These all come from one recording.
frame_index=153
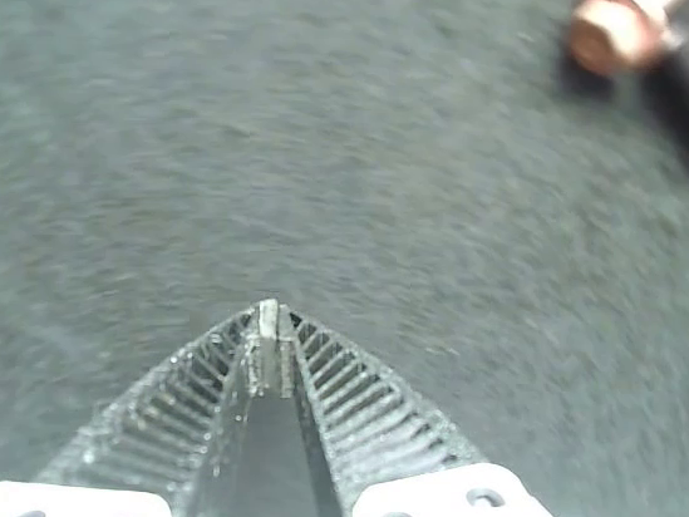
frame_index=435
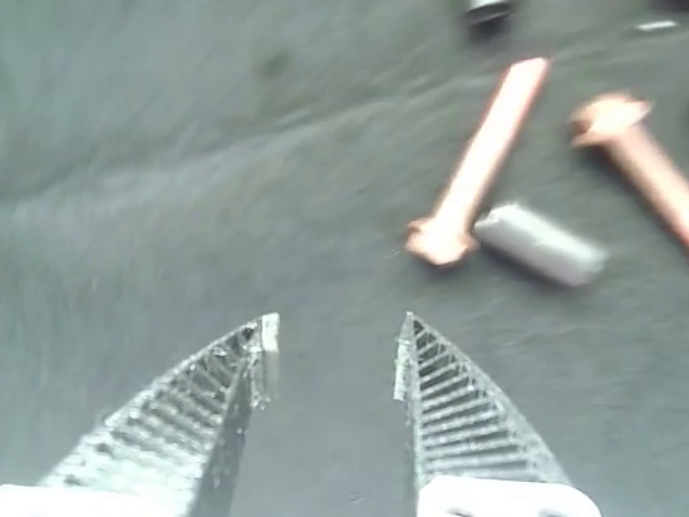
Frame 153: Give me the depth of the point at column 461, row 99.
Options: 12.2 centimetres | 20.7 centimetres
12.2 centimetres
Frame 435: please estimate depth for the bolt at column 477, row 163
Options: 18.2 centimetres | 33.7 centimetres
18.2 centimetres
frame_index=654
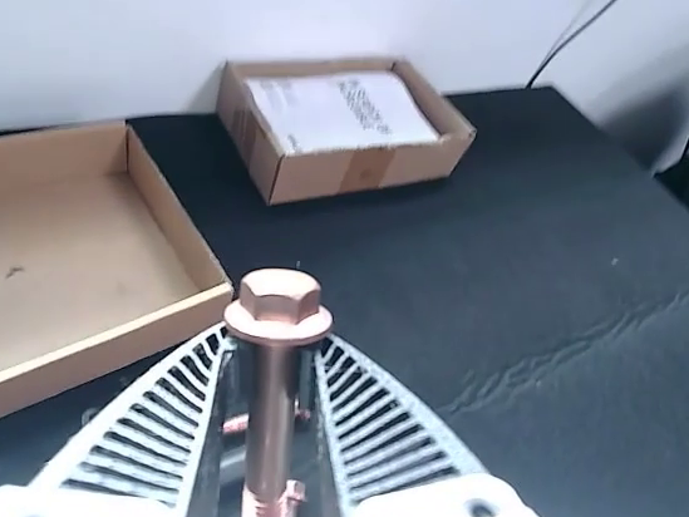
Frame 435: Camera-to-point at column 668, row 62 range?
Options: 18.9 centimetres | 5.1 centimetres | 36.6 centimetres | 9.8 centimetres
18.9 centimetres
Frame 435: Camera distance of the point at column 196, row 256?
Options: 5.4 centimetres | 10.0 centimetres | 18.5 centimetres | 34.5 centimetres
18.5 centimetres
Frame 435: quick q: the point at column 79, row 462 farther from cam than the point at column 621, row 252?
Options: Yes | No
No
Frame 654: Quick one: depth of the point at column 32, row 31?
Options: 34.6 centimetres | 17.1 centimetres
34.6 centimetres
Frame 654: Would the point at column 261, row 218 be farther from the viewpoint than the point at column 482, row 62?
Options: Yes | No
No
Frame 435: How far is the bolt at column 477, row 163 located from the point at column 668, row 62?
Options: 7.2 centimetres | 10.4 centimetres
7.2 centimetres
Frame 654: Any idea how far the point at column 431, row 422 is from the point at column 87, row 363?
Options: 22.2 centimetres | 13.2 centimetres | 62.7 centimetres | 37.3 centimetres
22.2 centimetres
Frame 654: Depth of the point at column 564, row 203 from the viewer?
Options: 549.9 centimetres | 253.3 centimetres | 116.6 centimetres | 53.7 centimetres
53.7 centimetres
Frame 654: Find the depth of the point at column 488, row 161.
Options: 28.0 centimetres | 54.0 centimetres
54.0 centimetres
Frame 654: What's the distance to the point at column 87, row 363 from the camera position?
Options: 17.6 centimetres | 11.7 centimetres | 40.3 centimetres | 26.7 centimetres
26.7 centimetres
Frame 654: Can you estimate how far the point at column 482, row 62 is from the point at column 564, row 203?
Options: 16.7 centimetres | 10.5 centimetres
16.7 centimetres
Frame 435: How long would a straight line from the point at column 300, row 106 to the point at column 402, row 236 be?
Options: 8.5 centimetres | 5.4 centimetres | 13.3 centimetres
5.4 centimetres
